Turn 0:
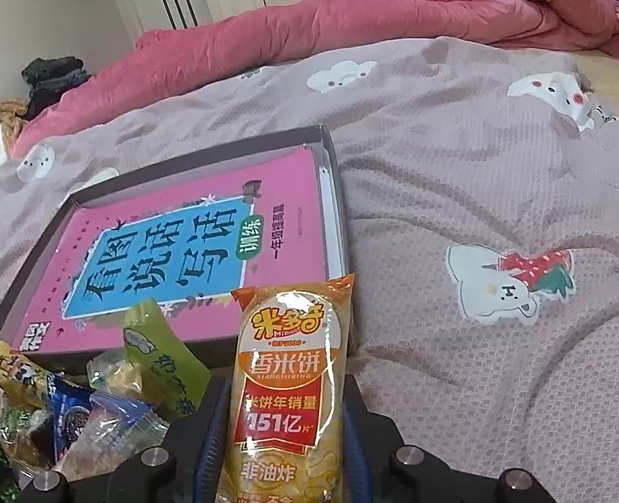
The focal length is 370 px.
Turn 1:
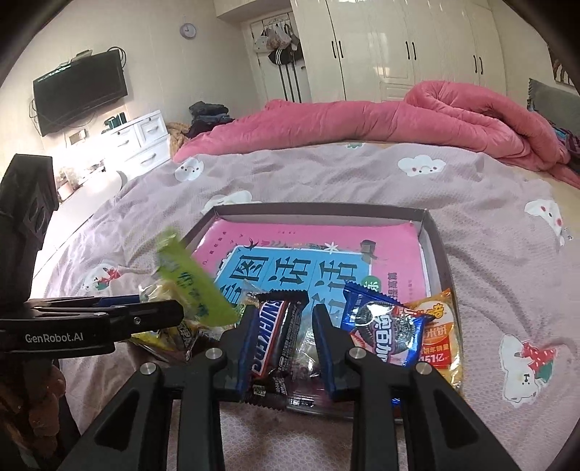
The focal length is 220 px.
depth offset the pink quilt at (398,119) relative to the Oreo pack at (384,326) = 0.386 metres
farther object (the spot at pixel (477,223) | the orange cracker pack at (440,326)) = the spot at pixel (477,223)
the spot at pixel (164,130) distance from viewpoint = 1.289 metres
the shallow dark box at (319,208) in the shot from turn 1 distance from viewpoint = 0.277 metres
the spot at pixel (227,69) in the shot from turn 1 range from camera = 2.039 metres
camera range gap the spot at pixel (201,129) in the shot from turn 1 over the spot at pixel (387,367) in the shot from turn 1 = 1.561 metres
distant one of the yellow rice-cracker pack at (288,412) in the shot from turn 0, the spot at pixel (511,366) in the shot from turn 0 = the spot at pixel (511,366) in the shot from turn 0
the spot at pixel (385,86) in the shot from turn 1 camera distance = 1.687 metres
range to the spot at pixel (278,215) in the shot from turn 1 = 0.300 metres
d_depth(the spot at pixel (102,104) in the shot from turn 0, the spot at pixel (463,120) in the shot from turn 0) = 0.333 metres
